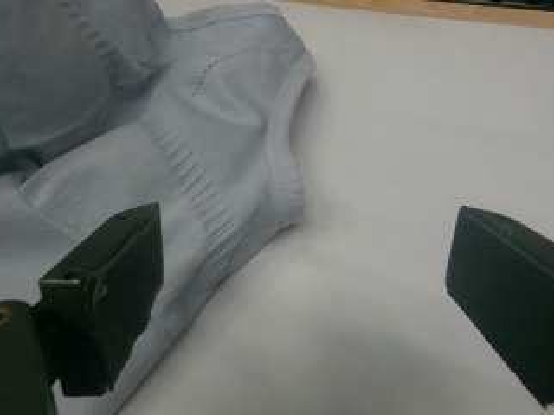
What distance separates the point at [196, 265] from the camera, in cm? I'd say 17 centimetres.
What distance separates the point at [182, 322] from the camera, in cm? I'd say 17 centimetres.
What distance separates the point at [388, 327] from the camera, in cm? I'd say 17 centimetres.
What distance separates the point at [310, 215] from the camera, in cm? I'd say 21 centimetres.
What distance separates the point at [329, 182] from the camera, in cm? I'd say 23 centimetres.
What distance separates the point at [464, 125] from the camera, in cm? I'd say 26 centimetres.
